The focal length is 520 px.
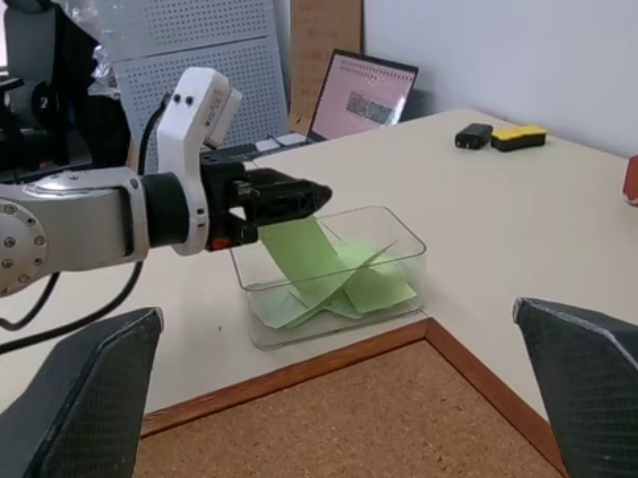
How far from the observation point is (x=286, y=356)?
388 mm

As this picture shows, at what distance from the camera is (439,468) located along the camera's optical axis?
0.955 feet

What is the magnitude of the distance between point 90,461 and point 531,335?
0.262 ft

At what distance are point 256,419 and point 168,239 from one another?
13.2 cm

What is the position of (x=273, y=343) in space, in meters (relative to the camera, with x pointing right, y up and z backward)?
(-0.036, -0.081, -0.401)

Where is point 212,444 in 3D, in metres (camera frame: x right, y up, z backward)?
(-0.067, -0.129, -0.316)

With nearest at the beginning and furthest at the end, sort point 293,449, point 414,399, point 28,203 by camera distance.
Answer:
point 28,203 < point 293,449 < point 414,399

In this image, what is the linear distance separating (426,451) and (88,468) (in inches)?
10.72

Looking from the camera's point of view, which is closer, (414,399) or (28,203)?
(28,203)

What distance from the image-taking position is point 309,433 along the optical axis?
32.2 cm

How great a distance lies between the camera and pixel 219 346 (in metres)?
0.405

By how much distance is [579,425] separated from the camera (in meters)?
0.083

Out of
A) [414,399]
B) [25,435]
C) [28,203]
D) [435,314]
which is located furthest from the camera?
[435,314]

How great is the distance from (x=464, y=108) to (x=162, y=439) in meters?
0.790

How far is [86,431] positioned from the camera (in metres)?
0.064

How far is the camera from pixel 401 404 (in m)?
0.340

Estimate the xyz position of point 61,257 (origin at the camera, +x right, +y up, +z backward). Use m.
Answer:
(-0.147, -0.011, -0.287)

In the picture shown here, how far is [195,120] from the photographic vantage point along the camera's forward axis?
1.076ft

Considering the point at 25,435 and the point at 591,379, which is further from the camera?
the point at 591,379

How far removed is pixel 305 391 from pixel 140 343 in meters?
0.284

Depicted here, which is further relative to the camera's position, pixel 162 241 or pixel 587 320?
pixel 162 241

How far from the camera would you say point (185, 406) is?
345 millimetres
